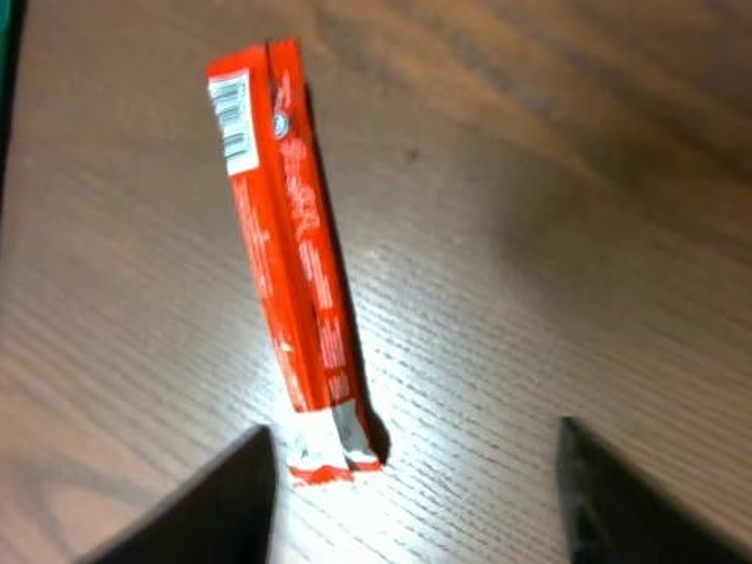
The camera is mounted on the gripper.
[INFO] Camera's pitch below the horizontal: 71 deg
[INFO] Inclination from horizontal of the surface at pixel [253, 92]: 12 deg
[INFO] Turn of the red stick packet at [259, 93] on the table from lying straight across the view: 79 deg
